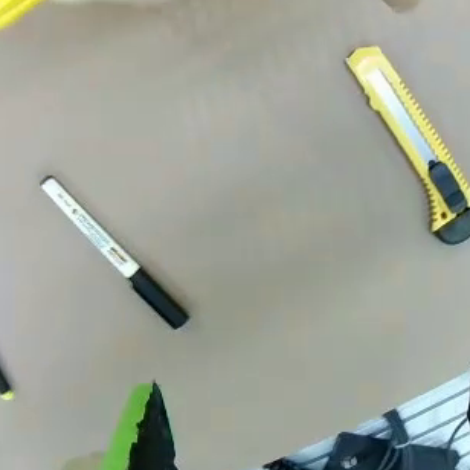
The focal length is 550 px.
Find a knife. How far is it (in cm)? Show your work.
Pixel: (415, 142)
Endpoints: (370, 46), (467, 239)
Apparent span = √((467 - 370)² + (239 - 46)²) = 216 px
True span ≈ 14.3 cm
Depth = focal length × true span / apparent span = 550 × 14.3 / 216 = 36.4 cm
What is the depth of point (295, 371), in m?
0.39
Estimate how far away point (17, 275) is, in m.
0.37
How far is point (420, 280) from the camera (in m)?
0.38
